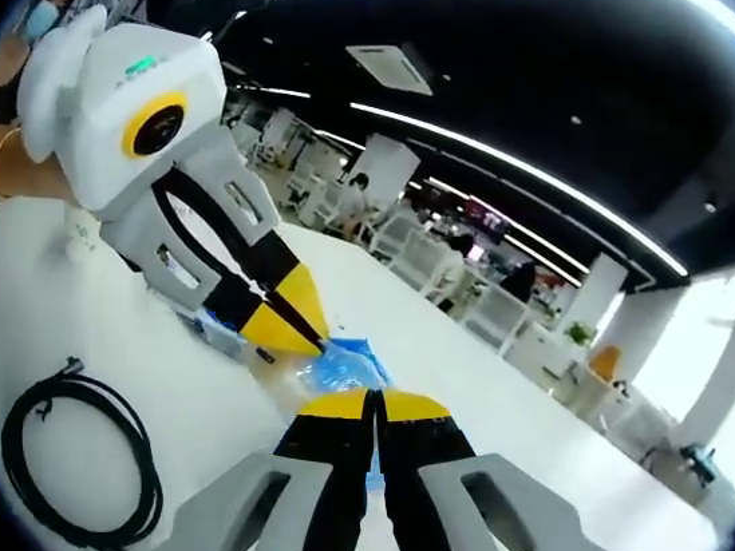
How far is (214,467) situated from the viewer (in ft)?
0.508

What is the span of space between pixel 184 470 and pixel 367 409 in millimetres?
167

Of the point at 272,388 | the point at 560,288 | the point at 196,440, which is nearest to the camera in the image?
the point at 272,388

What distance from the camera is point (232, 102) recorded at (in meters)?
4.399

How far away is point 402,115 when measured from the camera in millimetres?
4196

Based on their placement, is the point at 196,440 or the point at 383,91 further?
the point at 383,91

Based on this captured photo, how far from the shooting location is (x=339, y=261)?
829 mm

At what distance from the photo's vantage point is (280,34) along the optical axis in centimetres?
327.6

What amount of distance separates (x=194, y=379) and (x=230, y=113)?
5916mm

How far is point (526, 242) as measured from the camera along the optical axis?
4742 mm

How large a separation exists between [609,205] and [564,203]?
121.3 centimetres

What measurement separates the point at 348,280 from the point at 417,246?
1930 mm

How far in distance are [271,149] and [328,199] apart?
201.2 cm

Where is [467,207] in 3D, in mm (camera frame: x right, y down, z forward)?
(1327, -884, 3534)

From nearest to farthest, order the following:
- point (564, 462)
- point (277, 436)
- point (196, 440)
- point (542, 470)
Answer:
point (196, 440) < point (277, 436) < point (542, 470) < point (564, 462)

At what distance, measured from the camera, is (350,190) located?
3.740 m

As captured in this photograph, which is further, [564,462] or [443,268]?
[443,268]

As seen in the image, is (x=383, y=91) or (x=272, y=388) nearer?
(x=272, y=388)

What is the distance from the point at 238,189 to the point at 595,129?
10.790ft

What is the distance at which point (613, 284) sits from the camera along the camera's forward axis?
160.58 inches

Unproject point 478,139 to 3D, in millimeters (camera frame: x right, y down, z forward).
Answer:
(1786, -2167, 3961)

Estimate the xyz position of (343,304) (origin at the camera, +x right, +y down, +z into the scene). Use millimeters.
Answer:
(-48, 58, 569)

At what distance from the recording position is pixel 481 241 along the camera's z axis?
3.474 m
